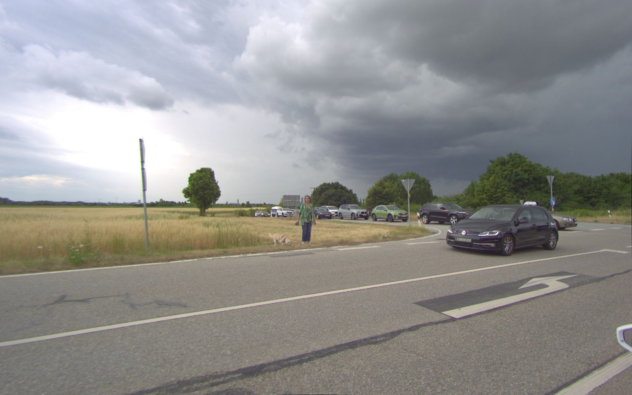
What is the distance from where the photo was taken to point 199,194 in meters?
56.7

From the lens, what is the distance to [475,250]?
9595 millimetres

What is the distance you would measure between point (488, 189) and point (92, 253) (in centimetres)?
5173

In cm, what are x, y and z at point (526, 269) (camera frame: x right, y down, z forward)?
(457, 147, 711)

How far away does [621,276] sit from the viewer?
21.4 ft

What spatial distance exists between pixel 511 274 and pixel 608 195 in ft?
184

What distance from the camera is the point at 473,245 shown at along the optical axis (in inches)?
411

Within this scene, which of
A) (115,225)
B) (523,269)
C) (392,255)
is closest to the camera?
(523,269)

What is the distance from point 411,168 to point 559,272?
55.7 metres

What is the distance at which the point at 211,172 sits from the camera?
58672mm

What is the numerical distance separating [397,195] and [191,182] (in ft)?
117

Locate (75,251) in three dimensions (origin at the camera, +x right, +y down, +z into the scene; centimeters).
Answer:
(-539, 110, 720)

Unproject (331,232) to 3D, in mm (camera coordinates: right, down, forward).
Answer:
(586, 1399, 14248)

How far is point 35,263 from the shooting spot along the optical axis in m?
6.54

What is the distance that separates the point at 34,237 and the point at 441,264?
10.0m

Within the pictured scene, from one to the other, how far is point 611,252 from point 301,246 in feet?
30.4

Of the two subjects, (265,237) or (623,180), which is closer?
(265,237)

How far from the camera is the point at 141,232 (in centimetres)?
1000

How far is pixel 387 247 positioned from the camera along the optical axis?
9777 mm

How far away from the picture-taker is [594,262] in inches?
314

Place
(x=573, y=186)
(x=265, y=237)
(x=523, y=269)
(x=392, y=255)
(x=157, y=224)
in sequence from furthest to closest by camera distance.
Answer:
(x=573, y=186) → (x=265, y=237) → (x=157, y=224) → (x=392, y=255) → (x=523, y=269)

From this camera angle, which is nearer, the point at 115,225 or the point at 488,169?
the point at 115,225
